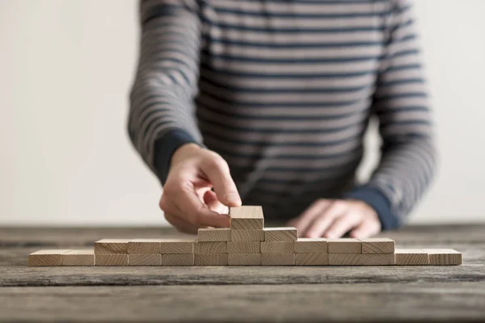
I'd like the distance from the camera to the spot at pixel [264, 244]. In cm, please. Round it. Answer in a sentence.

The camera's distance to the spot at pixel [264, 244] comes out to 68 centimeters.

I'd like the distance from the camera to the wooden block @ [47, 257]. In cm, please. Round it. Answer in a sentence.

The camera's distance to the wooden block @ [47, 257] comes out to 69 centimeters.

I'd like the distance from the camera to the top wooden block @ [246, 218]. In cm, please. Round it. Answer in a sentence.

The camera's distance to the top wooden block @ [246, 218] comes out to 68 centimeters.

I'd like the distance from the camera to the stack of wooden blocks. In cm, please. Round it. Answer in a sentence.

The camera's distance to the stack of wooden blocks comes out to 69 centimeters.

